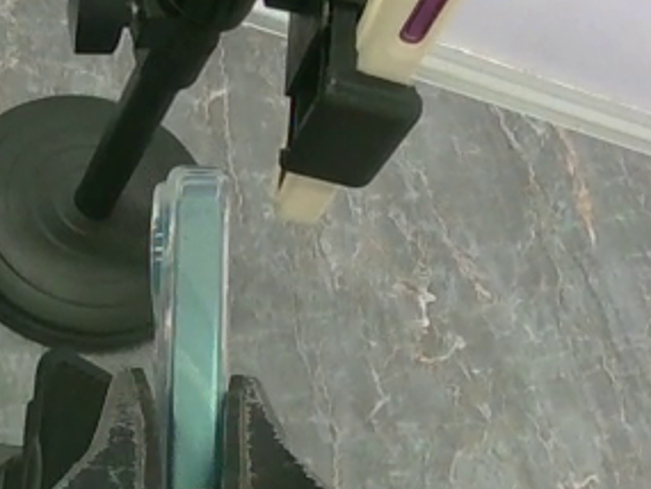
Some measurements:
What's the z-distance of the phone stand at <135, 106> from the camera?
29 cm
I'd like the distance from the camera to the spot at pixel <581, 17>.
55 cm
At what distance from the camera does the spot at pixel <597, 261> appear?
48 cm
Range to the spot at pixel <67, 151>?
36 cm
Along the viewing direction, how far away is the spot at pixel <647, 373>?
47 cm
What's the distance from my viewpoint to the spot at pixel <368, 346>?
40 cm
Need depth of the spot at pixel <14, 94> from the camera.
38 cm
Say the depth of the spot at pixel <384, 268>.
42 cm
